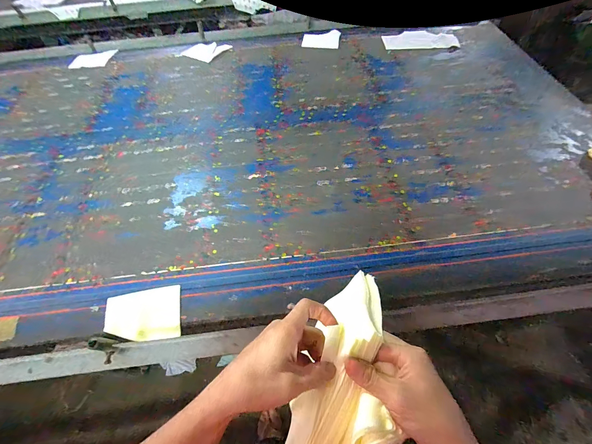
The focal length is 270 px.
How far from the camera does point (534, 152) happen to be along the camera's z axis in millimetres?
801

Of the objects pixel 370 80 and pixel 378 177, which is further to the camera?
pixel 370 80

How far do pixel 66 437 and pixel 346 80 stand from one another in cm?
121.5

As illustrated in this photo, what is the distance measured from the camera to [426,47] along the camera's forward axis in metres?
1.178

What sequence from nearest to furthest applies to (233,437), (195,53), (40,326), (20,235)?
(233,437), (40,326), (20,235), (195,53)

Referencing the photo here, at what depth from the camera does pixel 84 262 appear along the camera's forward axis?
2.092 ft

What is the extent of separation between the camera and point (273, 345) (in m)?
0.269

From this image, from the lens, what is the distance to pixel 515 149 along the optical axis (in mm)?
810

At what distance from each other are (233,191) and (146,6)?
1.776 meters

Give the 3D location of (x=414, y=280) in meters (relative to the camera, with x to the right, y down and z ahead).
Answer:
(0.264, 0.130, 0.613)

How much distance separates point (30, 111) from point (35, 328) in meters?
1.090

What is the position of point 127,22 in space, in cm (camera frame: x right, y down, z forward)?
(-105.4, -124.8, 171.4)

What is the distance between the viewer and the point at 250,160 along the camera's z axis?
80.4cm

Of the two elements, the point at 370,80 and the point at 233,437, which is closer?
the point at 233,437

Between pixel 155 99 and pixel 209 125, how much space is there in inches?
11.57

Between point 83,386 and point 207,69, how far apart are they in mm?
1126

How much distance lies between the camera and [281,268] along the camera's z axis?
0.613 m

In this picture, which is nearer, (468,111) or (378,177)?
(378,177)

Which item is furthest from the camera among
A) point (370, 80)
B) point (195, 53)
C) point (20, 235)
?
point (195, 53)

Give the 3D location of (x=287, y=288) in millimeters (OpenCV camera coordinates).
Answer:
(-18, 143, 593)

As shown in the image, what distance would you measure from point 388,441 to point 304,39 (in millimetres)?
1411

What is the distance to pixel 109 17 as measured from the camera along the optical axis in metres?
1.726

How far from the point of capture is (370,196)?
0.723 meters
